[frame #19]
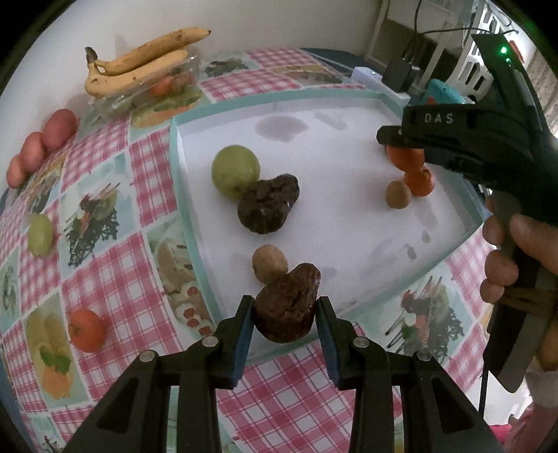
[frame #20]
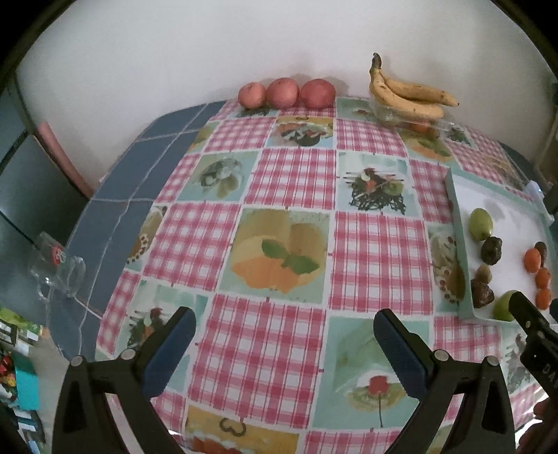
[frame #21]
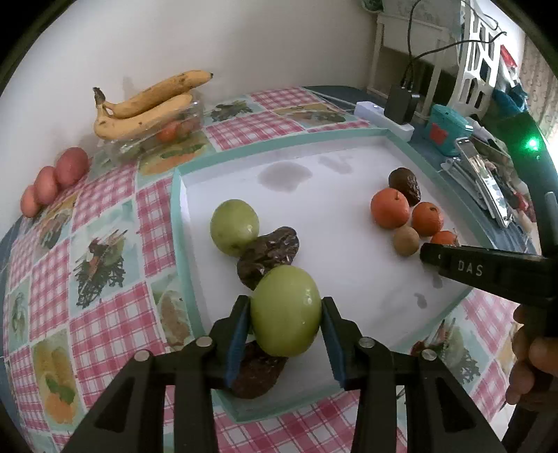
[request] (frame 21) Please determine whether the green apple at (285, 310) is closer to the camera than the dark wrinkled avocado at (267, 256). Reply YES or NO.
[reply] YES
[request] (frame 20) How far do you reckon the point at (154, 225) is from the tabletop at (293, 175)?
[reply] 23.2 centimetres
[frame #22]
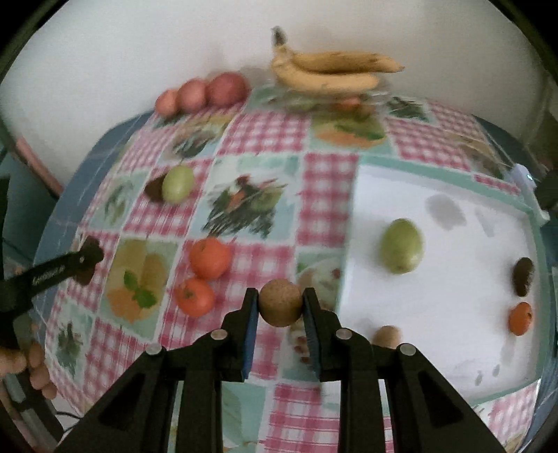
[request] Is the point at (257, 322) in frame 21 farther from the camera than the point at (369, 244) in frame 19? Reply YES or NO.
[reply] NO
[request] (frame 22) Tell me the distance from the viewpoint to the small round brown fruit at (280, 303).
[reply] 10.1 centimetres
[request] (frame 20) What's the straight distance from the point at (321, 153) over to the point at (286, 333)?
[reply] 27.4 centimetres
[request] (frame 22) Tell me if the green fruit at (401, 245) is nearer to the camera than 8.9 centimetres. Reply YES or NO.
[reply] NO
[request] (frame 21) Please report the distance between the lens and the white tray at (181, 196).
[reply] 20.1 centimetres
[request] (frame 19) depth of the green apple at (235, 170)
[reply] 14.8 centimetres
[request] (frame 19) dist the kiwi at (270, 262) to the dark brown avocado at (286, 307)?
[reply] 4.4 centimetres
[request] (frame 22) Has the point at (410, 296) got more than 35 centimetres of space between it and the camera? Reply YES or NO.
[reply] NO
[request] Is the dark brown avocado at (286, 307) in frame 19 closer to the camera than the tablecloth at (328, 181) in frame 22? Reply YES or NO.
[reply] YES
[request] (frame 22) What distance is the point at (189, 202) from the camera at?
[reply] 25.5 centimetres
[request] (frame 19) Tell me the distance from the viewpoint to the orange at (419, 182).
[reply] 18.2 centimetres
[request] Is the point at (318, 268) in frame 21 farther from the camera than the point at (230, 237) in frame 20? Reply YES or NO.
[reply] NO
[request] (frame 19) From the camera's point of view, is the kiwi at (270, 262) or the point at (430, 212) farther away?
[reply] the point at (430, 212)
